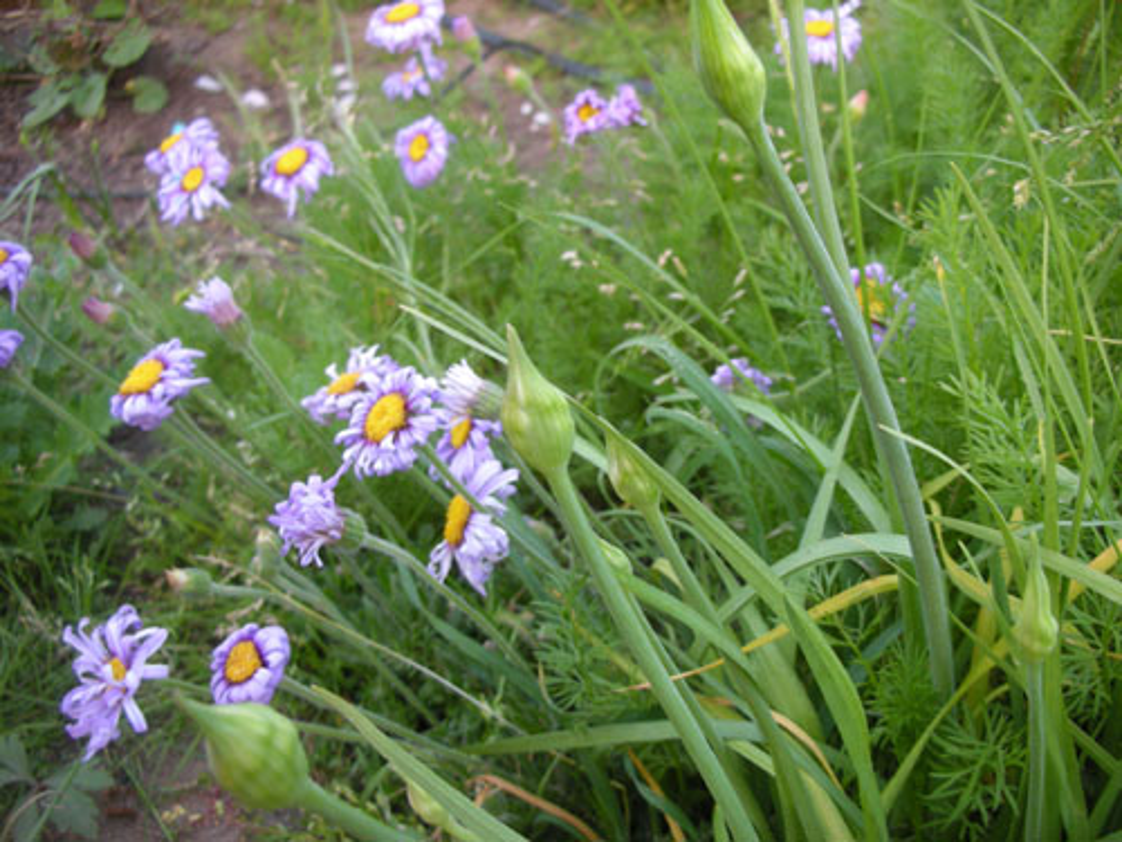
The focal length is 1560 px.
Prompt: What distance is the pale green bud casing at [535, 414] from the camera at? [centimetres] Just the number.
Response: 45.7

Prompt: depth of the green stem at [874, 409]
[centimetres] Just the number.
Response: 49.2

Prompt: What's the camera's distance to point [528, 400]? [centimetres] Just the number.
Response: 45.7

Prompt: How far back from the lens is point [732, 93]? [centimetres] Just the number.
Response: 44.8

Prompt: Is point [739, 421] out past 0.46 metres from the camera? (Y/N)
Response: Y

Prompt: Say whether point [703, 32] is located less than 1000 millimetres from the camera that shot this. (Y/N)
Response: Y

